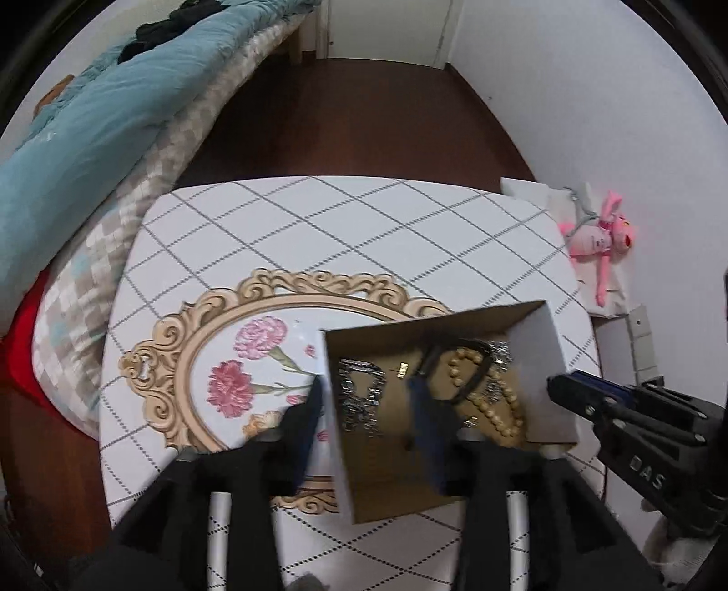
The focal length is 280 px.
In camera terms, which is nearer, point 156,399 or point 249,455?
point 249,455

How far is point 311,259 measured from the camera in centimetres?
25.4

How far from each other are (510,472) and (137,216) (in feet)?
1.476

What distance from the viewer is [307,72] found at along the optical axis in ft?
4.022

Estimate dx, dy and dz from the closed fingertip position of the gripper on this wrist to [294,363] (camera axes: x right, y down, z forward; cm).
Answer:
(-5.8, 1.0, 8.9)

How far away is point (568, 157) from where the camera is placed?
2.201ft

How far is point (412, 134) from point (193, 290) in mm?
1143

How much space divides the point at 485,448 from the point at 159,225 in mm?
366

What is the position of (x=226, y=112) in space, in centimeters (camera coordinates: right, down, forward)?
(-69.4, -97.6, 100.5)

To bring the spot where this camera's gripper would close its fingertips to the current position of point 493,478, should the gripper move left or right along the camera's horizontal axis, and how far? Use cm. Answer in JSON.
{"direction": "right", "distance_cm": 3.5}

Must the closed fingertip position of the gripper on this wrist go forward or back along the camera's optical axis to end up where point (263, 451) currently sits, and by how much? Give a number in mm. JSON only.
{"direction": "back", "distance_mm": 58}

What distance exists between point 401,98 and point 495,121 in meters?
0.500

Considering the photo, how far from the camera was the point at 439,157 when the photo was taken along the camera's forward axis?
97.9cm

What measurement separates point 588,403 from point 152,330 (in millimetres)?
345

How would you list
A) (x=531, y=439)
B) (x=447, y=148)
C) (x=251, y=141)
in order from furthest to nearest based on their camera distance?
(x=447, y=148) → (x=251, y=141) → (x=531, y=439)

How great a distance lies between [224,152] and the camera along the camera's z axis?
0.889 metres

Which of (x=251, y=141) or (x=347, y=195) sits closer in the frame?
(x=347, y=195)

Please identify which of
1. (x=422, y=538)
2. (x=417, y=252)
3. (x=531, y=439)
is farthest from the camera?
(x=417, y=252)

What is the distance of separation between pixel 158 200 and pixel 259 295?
21.9 centimetres

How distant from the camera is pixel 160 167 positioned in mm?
303

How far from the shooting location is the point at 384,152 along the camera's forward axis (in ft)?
3.132

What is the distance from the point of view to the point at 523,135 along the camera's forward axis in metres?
0.902

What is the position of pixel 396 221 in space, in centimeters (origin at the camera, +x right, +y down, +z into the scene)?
(3.1, -9.2, 28.0)

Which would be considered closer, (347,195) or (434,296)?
(434,296)

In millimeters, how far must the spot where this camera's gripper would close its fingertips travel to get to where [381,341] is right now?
67

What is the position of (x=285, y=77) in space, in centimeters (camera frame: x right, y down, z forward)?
(-48.4, -138.6, 118.8)

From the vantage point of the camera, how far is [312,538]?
0.166m
